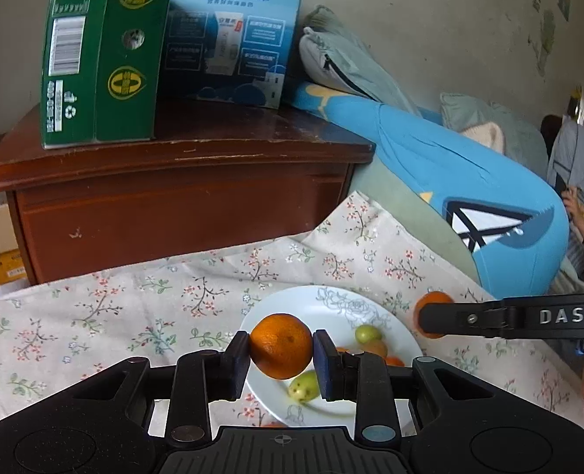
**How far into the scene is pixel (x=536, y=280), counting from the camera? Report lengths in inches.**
11.3

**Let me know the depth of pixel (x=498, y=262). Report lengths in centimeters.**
31.8

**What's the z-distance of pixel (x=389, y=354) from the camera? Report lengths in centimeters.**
33.8

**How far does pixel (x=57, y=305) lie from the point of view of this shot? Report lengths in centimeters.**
29.1

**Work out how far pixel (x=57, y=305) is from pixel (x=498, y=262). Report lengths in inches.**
19.7

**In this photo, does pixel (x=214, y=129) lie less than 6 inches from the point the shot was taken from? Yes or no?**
no

